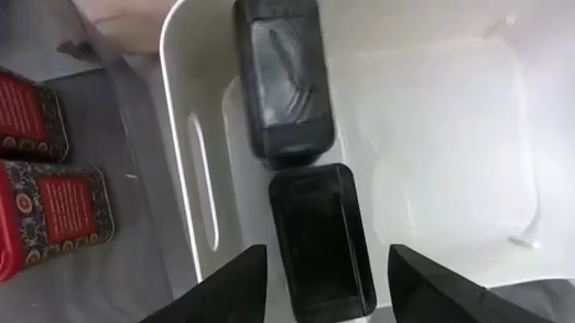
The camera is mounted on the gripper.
Which way must the camera pan, right or left, for the red boxy tin at 25,208 to arrive at the middle of the frame?
left

Suppose a robot drags the white bin at 478,143 a little to the left. Relative to the image, is that away from the centre or toward the centre?
toward the centre

